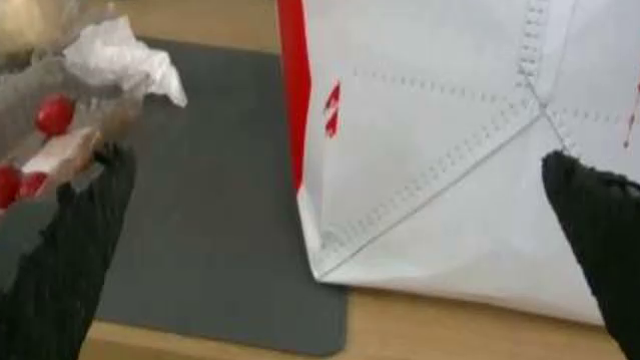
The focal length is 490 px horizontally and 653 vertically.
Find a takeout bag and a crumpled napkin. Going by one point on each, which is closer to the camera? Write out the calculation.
Takeout bag: pixel (537, 54), depth ~ 23.4 cm
Crumpled napkin: pixel (121, 59), depth ~ 47.3 cm
Compare the depths: 23.4 < 47.3
Answer: takeout bag
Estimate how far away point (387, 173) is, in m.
0.262
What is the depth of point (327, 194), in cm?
27.4
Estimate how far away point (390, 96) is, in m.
0.251
